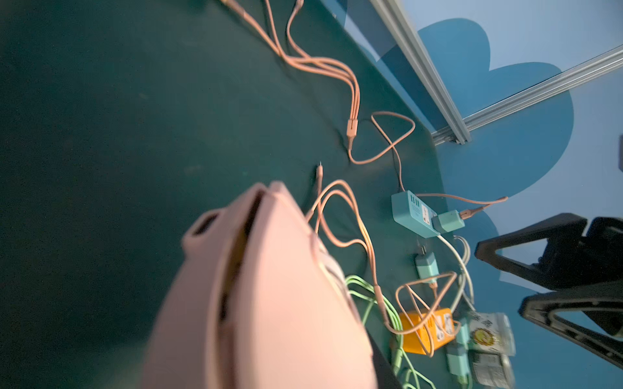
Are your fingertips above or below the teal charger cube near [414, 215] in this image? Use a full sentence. In the image, the fingertips are below the teal charger cube near [414, 215].
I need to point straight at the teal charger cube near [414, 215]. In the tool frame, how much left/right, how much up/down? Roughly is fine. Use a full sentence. The in-plane displacement from the gripper axis to the teal charger cube near [414, 215] amounts to 180 millimeters right and 84 millimeters down.
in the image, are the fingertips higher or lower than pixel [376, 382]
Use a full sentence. The fingertips are higher in the image.
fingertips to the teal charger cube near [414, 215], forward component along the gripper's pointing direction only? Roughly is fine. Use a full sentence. The approach-axis offset between the TCP and the teal charger cube near [414, 215] is 261 millimeters.
